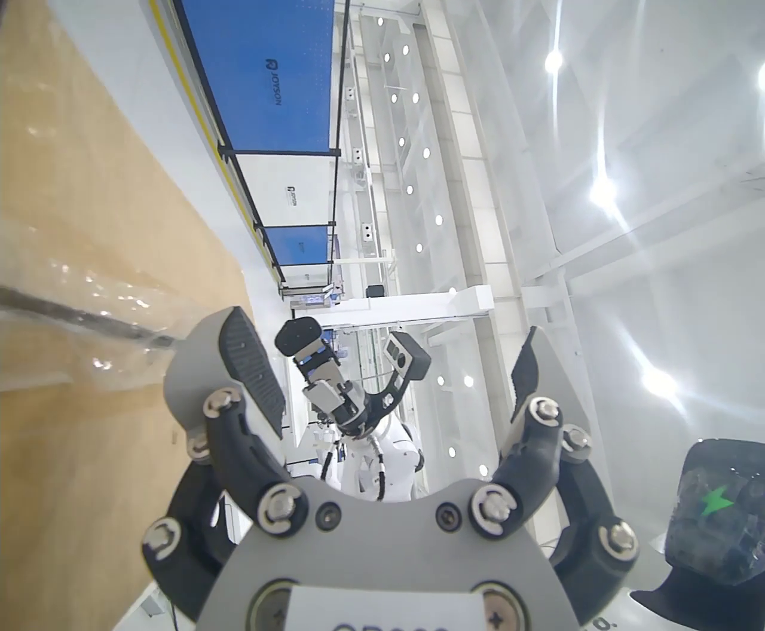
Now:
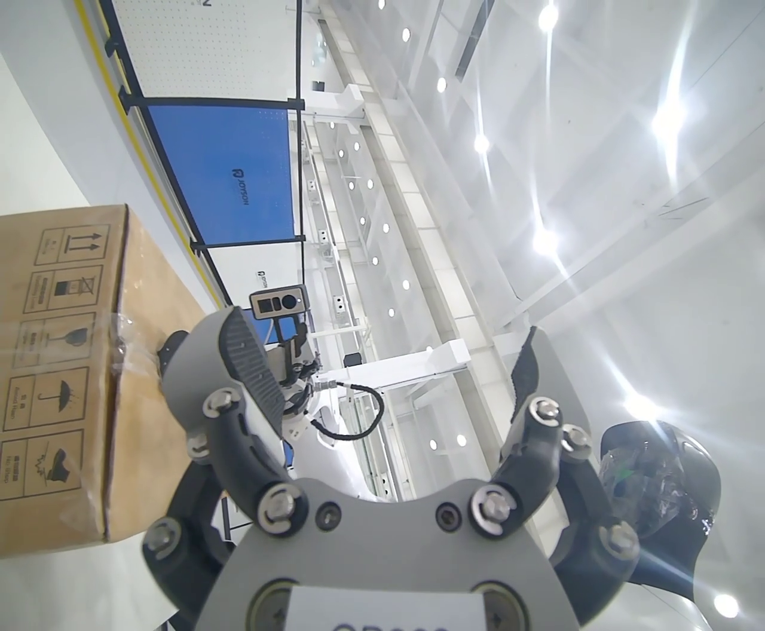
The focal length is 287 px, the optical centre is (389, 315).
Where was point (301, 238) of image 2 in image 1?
[336, 152]
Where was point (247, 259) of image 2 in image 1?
[277, 171]
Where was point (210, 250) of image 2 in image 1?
[239, 156]
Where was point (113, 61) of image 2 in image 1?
out of view
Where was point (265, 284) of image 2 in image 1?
[294, 202]
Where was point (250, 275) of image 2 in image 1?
[279, 189]
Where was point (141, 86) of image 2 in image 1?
out of view
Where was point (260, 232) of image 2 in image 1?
[290, 142]
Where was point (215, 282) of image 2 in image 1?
[243, 193]
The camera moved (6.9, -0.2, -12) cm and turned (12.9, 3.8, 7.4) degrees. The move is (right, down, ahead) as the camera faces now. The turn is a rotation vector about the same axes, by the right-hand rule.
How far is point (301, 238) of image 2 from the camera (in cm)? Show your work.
In image 1: (336, 152)
Lens distortion: small
Corrected for the turn = (336, 152) rotated by (-12.9, -3.8, -7.4) degrees = (307, 235)
Shift in x = 307 - 301 = 6 px, too small to triangulate
Depth ≈ 339.6 cm
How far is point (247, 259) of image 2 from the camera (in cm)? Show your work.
In image 1: (277, 171)
Lens distortion: small
Corrected for the turn = (277, 171) rotated by (-12.9, -3.8, -7.4) degrees = (251, 257)
Shift in x = 251 - 247 = 4 px, too small to triangulate
Depth ≈ 342.7 cm
